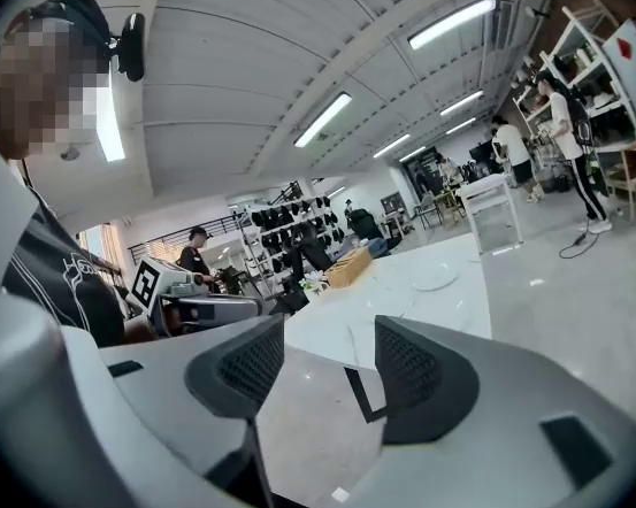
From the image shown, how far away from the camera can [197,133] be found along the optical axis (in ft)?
5.820

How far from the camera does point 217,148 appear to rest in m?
2.285

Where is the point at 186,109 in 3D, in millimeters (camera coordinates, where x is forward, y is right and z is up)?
(1328, -1544, 1590)

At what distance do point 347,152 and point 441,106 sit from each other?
3017 mm

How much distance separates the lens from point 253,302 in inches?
8.37

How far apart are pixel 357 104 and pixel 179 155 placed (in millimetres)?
3124

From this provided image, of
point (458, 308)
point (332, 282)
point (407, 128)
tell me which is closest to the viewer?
point (458, 308)

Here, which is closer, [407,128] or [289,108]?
[289,108]

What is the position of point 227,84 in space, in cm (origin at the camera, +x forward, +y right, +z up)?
(127.6, -104.6, 182.5)

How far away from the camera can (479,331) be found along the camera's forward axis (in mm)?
241

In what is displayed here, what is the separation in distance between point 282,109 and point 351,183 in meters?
2.920

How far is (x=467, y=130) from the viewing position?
3.470 metres

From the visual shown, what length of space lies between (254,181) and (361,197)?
2785 mm

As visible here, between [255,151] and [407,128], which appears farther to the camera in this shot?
[407,128]

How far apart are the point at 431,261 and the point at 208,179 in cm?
383.1

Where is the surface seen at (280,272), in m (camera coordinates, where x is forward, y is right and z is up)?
(3.035, -0.665, -0.337)

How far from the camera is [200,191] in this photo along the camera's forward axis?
9.475ft

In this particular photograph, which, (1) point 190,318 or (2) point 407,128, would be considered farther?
(2) point 407,128

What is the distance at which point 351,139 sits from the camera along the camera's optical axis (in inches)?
147.89

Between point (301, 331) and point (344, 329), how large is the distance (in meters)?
0.177

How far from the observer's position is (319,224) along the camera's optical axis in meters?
3.835

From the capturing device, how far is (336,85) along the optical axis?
1.850 meters

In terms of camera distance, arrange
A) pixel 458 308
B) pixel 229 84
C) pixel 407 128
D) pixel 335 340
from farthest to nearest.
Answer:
1. pixel 407 128
2. pixel 229 84
3. pixel 335 340
4. pixel 458 308
